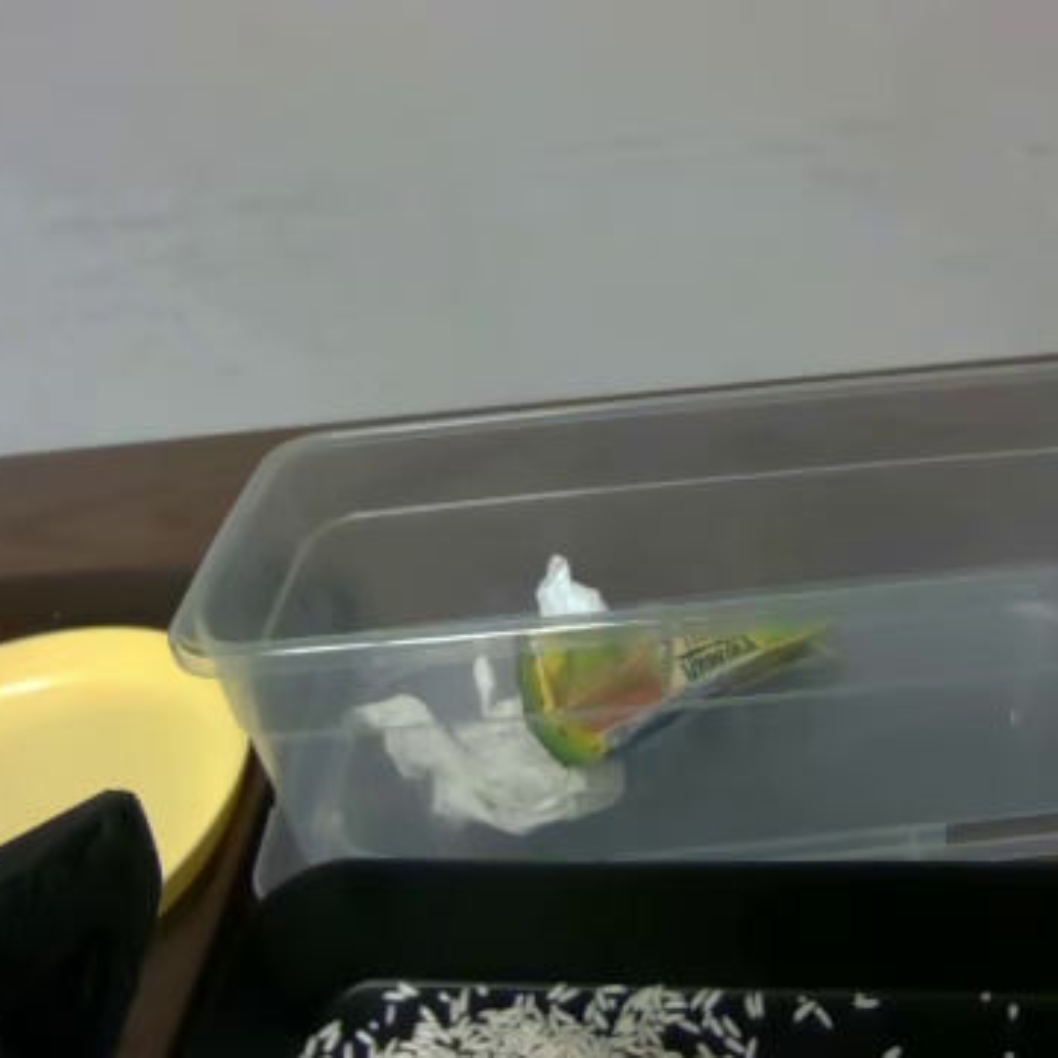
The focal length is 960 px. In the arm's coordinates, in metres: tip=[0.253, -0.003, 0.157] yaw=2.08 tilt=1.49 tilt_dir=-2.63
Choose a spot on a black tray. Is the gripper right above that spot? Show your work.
Black tray: pixel (956, 941)
Spot straight below the gripper: below the picture
Gap right in the picture ≈ 0.075 m
Gap up in the picture ≈ 0.099 m
Picture right, in the arm's axes = (cos(yaw), sin(yaw)) = (cos(2.08), sin(2.08)) = (-0.487, 0.873)
Picture up, in the arm's axes = (-sin(yaw), cos(yaw)) = (-0.873, -0.487)
Move = gap right × picture right + gap up × picture up = 0.075 × (-0.487, 0.873) + 0.099 × (-0.873, -0.487) = (-0.123, 0.017) m
New position = tip + move = (0.253, -0.003) + (-0.123, 0.017) = (0.130, 0.014) m
Distance to move = √((-0.123)² + 0.017²) = 0.124 m
Lined up (within 0.02 m)? 0.124 ≥ 0.02, so no
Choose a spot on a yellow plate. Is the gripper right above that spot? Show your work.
Yellow plate: pixel (63, 718)
Spot straight below the gripper: below the picture
Gap right in the picture ≈ -0.238 m
Gap up in the picture ≈ 0.228 m
Picture right, in the arm's axes = (cos(yaw), sin(yaw)) = (cos(2.08), sin(2.08)) = (-0.487, 0.873)
Picture up, in the arm's axes = (-sin(yaw), cos(yaw)) = (-0.873, -0.487)
Move = gap right × picture right + gap up × picture up = -0.238 × (-0.487, 0.873) + 0.228 × (-0.873, -0.487) = (-0.083, -0.319) m
New position = tip + move = (0.253, -0.003) + (-0.083, -0.319) = (0.170, -0.322) m
Distance to move = √((-0.083)² + (-0.319)²) = 0.330 m
Lined up (within 0.02 m)? 0.330 ≥ 0.02, so no
